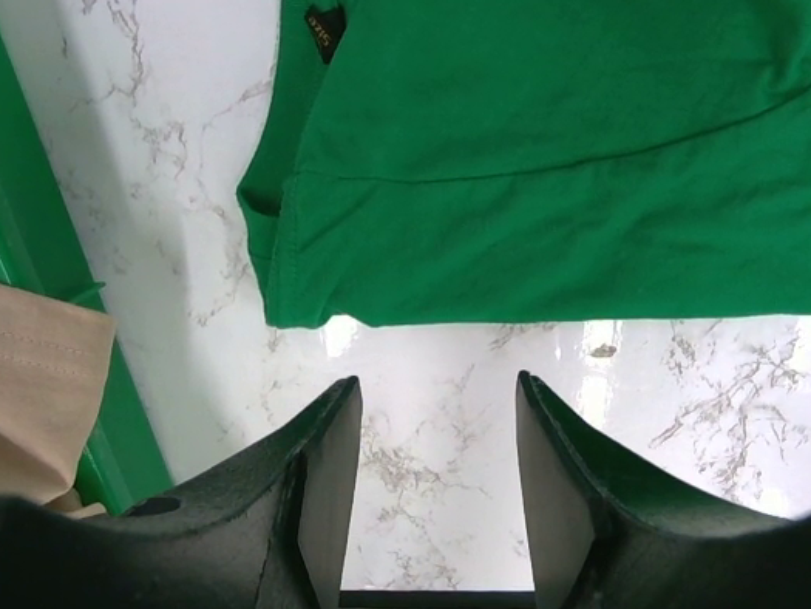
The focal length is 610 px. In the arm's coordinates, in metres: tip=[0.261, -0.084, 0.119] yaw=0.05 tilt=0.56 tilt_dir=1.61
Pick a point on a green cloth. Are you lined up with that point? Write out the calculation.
Green cloth: at (559, 130)
Where the gripper would land: (437, 279)
Gap right in the picture ≈ 0.047 m
Gap up in the picture ≈ 0.059 m
Picture right, in the arm's axes = (cos(yaw), sin(yaw)) = (cos(0.05), sin(0.05)) = (0.999, 0.050)
Picture up, in the arm's axes = (-sin(yaw), cos(yaw)) = (-0.050, 0.999)
Move = gap right × picture right + gap up × picture up = 0.047 × (0.999, 0.050) + 0.059 × (-0.050, 0.999) = (0.044, 0.061) m
Goal = tip + move = (0.261, -0.084) + (0.044, 0.061) = (0.305, -0.023) m
Distance to move = √(0.044² + 0.061²) = 0.075 m
Lined up (within 0.02 m)? 0.075 ≥ 0.02, so no
